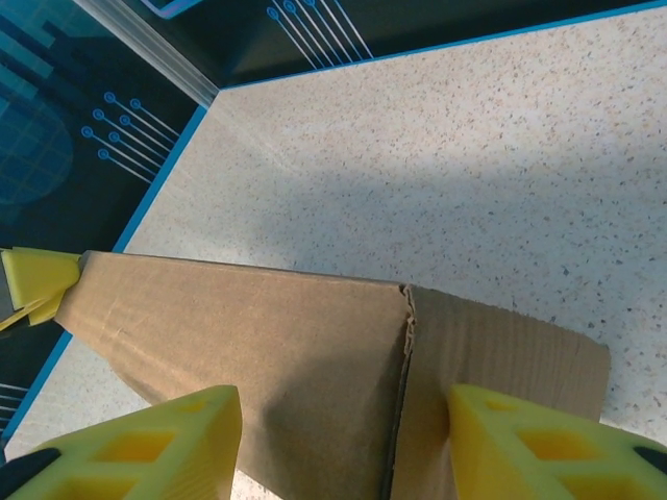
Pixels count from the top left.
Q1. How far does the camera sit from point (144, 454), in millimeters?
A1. 73 mm

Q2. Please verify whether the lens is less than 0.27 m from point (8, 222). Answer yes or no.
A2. no

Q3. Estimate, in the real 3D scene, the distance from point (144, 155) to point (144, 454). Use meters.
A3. 0.808 m

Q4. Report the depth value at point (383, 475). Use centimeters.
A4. 7.9 cm

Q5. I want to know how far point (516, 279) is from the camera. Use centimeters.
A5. 27.1 cm

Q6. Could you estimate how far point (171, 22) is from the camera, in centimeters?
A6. 66.3 cm

